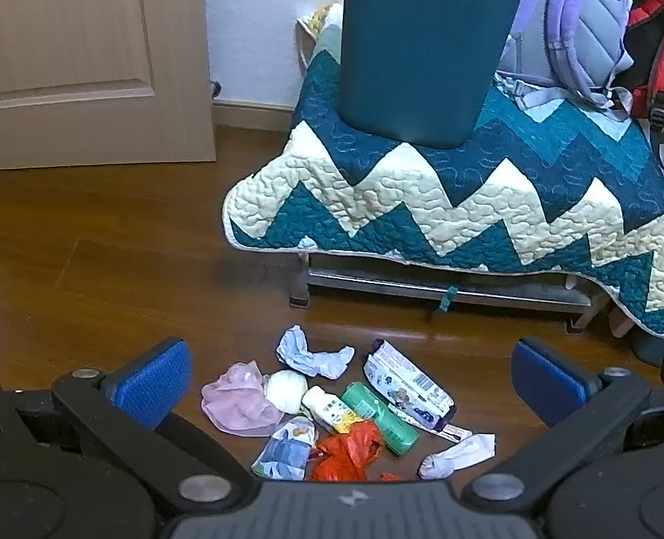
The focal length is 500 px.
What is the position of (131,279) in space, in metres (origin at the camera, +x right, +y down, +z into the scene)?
(-0.411, 0.026, 0.966)

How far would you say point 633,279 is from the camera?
2.420 feet

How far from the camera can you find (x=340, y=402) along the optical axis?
2.607 ft

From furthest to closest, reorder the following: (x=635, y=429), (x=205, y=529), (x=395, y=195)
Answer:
(x=395, y=195), (x=635, y=429), (x=205, y=529)

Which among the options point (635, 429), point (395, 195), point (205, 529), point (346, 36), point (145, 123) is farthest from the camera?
point (145, 123)

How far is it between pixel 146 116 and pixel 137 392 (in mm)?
1072

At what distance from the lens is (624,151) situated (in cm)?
70.5

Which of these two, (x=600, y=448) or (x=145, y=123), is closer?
(x=600, y=448)

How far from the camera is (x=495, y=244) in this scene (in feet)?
2.333

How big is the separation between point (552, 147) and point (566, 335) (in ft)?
1.433

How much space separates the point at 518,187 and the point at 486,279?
272mm

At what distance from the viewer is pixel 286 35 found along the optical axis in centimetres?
102.5

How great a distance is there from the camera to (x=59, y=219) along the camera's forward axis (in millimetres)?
1037

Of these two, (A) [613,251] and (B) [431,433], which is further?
(B) [431,433]

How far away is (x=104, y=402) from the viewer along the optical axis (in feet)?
0.278

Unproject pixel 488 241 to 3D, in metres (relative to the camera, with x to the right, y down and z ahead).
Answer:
(0.229, -0.039, 0.709)

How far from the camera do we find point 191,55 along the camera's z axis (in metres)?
0.931

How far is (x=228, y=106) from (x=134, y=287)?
531 millimetres

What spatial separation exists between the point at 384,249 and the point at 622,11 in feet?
1.977

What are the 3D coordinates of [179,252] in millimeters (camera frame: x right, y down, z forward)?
(-320, -32, 1013)

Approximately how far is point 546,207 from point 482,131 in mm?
148

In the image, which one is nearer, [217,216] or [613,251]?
[613,251]

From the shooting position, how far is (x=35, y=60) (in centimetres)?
87.2
